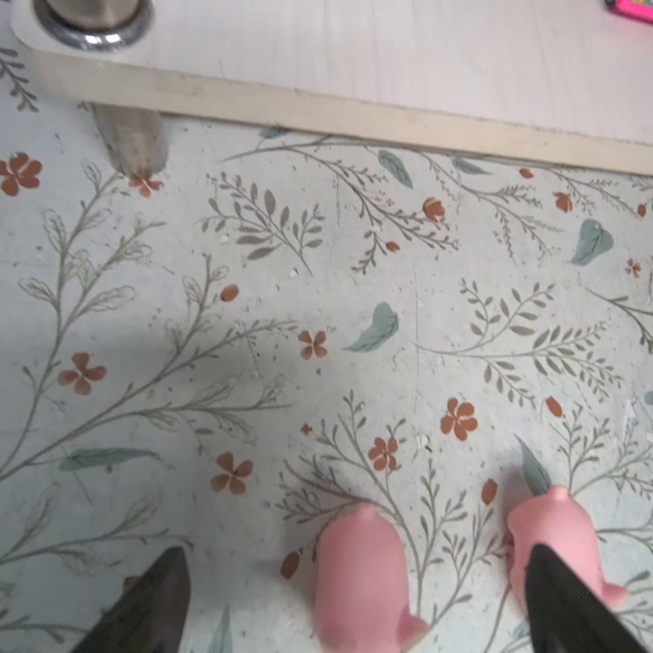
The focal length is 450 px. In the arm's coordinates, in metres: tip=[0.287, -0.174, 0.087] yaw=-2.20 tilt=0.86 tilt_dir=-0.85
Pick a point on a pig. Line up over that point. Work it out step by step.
Pig: pixel (366, 625)
Going straight down, the gripper lands at: (301, 544)
Offset right in the picture: about 0.017 m
Offset up in the picture: about -0.020 m
Picture right, in the arm's axes = (cos(yaw), sin(yaw)) = (cos(-2.20), sin(-2.20)) = (-0.589, -0.808)
Picture up, in the arm's axes = (-sin(yaw), cos(yaw)) = (0.808, -0.589)
Move = offset right * picture right + offset up * picture up = 0.017 * (-0.589, -0.808) + (-0.020) * (0.808, -0.589) = (-0.026, -0.002) m
Goal = tip + move = (0.287, -0.174) + (-0.026, -0.002) = (0.261, -0.176) m
Distance to move = sqrt((-0.026)^2 + (-0.002)^2) = 0.026 m
Already lined up (within 0.02 m)? 0.026 >= 0.02, so no
